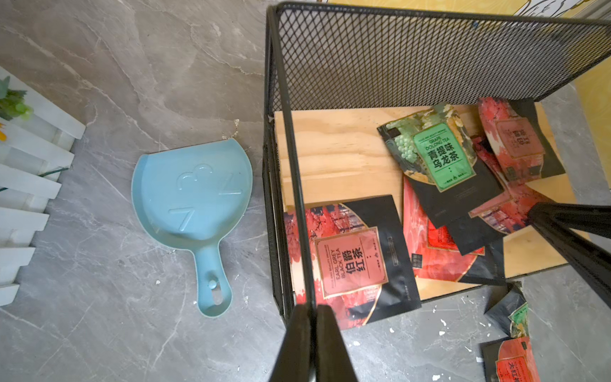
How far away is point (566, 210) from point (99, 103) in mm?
497

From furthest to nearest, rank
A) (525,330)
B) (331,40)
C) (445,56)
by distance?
(525,330), (445,56), (331,40)

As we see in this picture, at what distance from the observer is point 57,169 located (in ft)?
0.939

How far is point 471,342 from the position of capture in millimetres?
349

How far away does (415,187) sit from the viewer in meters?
0.181

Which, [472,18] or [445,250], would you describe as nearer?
[472,18]

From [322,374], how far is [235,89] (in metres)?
0.368

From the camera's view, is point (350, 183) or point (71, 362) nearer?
point (350, 183)

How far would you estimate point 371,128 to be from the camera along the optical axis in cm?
19.0

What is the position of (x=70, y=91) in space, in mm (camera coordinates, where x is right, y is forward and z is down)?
(-312, 314, -123)

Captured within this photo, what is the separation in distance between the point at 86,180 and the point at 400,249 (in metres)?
0.368

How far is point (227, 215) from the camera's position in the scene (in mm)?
318

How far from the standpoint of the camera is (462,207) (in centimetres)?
18.4

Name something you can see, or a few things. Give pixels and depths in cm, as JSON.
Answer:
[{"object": "light blue dustpan", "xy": [190, 187], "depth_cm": 31.8}, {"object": "red tea bag", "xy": [500, 210], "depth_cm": 19.0}]

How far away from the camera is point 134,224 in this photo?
0.983 ft

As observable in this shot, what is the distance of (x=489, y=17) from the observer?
14.3cm

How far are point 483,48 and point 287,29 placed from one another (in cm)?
14.3

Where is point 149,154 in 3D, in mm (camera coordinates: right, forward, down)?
(-206, 314, -45)
